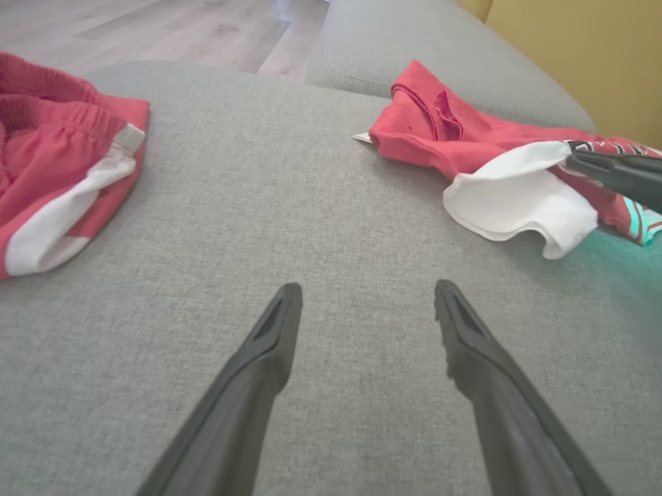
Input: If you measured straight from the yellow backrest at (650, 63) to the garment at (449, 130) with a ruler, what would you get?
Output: 60.1 centimetres
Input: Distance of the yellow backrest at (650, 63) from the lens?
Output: 54.5 centimetres
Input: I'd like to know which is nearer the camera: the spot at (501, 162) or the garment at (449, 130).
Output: the spot at (501, 162)
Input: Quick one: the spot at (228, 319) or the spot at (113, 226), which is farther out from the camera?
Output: the spot at (113, 226)
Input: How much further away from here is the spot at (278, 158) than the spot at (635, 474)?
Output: 12.1 centimetres
